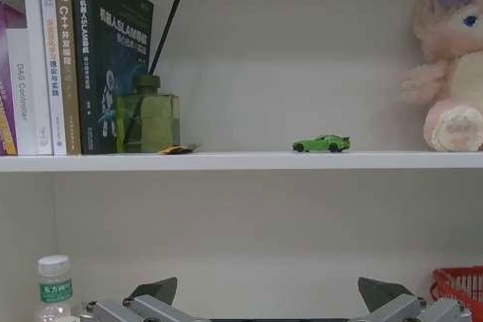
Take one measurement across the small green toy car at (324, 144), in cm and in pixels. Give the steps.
True span ~ 7.9 cm
Opposite edges: (293, 144), (349, 144)
Span in pixels = 349 - 293 = 56 px
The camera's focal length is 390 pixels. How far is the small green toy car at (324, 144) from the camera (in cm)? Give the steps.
Depth = focal length * true span / span in pixels = 390 * 7.9 / 56 = 55.0 cm
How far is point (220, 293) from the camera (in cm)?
75.6
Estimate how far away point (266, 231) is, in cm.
74.0
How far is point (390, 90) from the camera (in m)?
0.706
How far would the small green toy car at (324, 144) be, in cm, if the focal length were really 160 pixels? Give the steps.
Depth = focal length * true span / span in pixels = 160 * 7.9 / 56 = 22.6 cm
